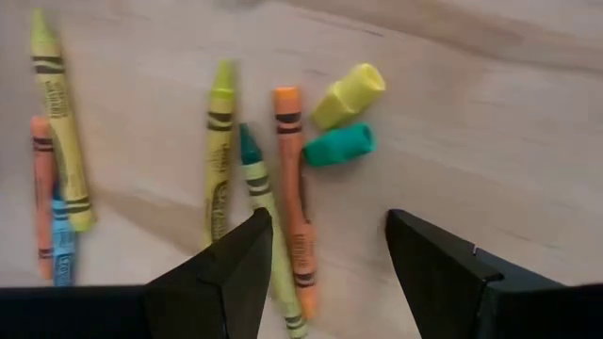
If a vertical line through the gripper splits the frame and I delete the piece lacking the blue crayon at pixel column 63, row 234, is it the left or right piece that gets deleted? right
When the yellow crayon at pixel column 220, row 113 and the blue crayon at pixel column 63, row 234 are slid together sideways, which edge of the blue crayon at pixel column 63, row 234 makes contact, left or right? right
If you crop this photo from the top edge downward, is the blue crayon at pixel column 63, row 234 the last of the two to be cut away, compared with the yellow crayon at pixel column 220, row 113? yes
